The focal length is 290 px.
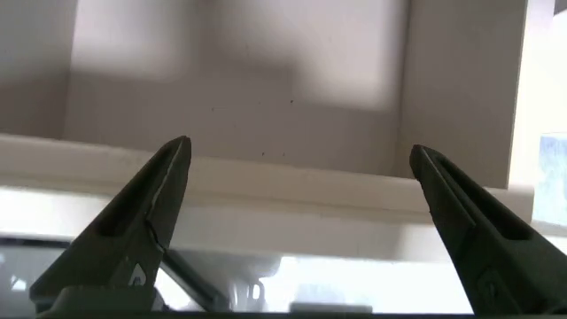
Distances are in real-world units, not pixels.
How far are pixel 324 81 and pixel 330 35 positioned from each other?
0.165ft

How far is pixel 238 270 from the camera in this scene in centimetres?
29.1

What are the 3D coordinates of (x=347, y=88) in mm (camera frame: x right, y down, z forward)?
(70, -76, 311)

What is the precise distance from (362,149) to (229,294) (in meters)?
0.205

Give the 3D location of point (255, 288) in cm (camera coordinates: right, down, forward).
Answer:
(-2.7, 13.2, 29.4)

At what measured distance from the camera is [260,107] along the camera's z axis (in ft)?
0.987

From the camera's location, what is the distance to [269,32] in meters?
0.299

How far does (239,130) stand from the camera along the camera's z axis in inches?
11.75

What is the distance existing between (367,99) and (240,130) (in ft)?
0.462

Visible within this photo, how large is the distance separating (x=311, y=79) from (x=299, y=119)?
0.044 meters

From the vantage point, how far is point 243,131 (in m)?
0.299

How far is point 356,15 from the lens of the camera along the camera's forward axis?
30.9 centimetres

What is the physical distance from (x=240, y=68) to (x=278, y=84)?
42mm

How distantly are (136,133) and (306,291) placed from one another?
0.764 ft

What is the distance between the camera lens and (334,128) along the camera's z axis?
31.1 cm

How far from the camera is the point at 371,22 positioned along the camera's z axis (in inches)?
12.24

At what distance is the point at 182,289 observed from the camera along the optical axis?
281 mm

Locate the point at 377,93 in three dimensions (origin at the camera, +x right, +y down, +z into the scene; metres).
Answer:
(0.104, -0.071, 0.315)
